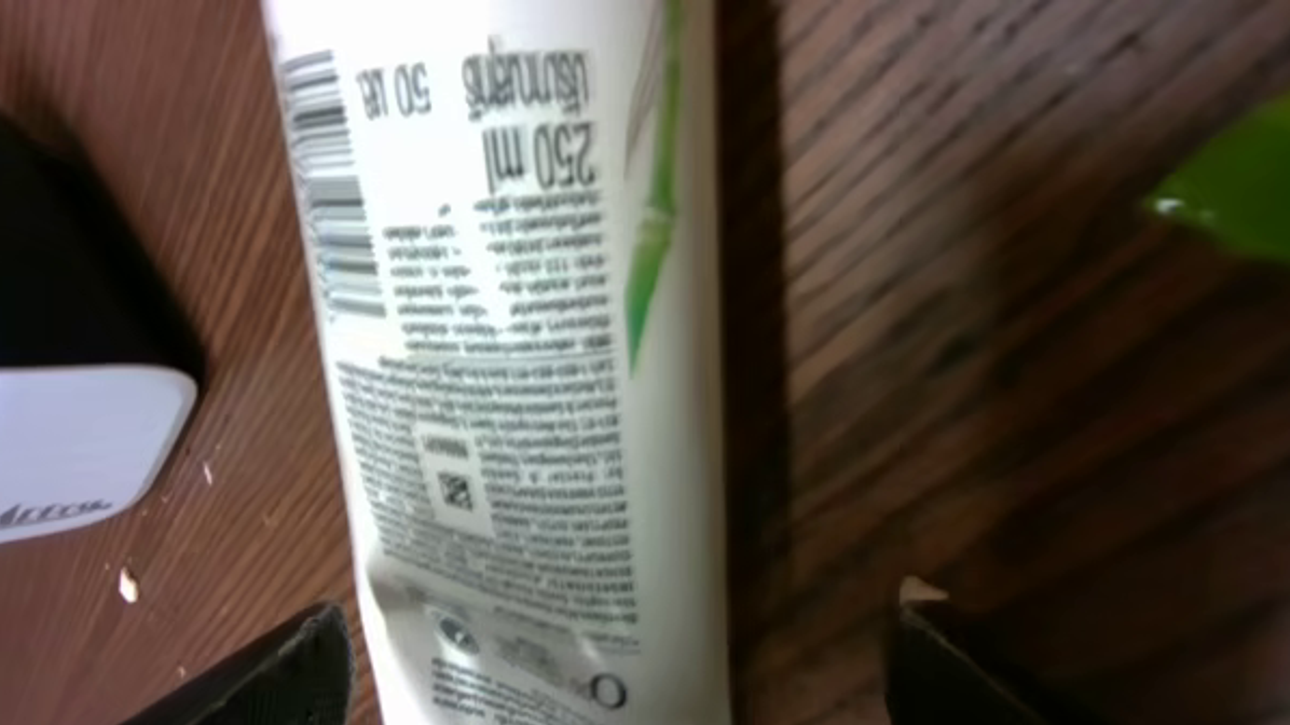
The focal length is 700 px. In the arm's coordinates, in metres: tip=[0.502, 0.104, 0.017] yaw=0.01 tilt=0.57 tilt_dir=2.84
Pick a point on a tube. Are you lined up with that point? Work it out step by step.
Tube: pixel (501, 119)
Spot straight below the gripper: (615, 641)
Offset right in the image ~ -0.001 m
Offset up in the image ~ 0.065 m
Image right, in the arm's axes = (cos(yaw), sin(yaw)) = (cos(0.01), sin(0.01)) = (1.000, 0.010)
Image up, in the arm's axes = (-sin(yaw), cos(yaw)) = (-0.010, 1.000)
Move = offset right * image right + offset up * image up = -0.001 * (1.000, 0.010) + 0.065 * (-0.010, 1.000) = (-0.002, 0.065) m
New position = tip + move = (0.502, 0.104) + (-0.002, 0.065) = (0.500, 0.169) m
Length of the move = sqrt((-0.002)**2 + 0.065**2) = 0.065 m
Lined up (within 0.02 m)? 0.065 >= 0.02, so no
